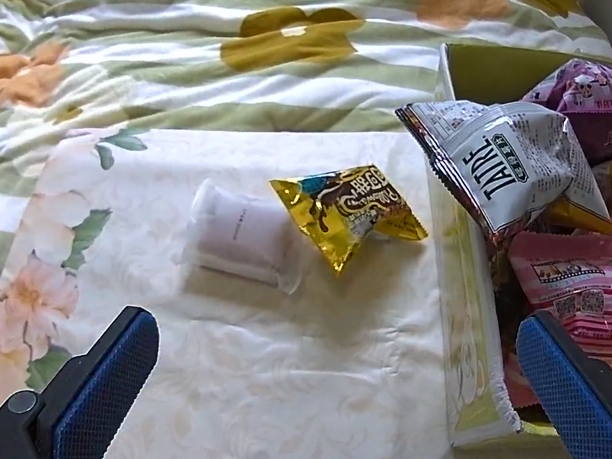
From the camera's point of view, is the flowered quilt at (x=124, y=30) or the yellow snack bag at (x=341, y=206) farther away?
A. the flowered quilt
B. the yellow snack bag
A
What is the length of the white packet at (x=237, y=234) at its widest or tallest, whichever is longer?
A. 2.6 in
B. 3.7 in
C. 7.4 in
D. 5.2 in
B
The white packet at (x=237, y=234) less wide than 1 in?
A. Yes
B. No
B
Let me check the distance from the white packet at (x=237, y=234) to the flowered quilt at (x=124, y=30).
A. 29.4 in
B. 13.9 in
A
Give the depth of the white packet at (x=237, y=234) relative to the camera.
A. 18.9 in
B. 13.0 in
B
